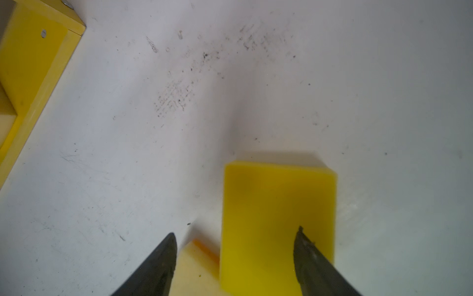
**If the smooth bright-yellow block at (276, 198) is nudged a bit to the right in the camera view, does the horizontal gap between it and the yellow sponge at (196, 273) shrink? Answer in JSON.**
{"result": "no"}

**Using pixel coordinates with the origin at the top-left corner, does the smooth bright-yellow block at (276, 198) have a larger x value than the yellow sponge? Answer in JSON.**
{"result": "yes"}

